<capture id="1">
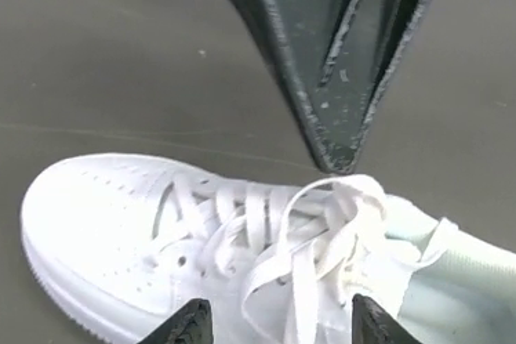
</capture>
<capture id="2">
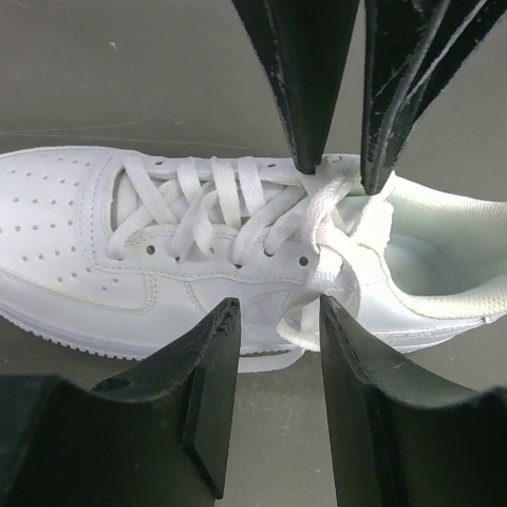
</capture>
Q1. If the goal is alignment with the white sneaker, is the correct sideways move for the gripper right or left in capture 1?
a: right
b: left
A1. b

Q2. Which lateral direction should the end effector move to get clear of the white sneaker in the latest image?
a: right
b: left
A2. a

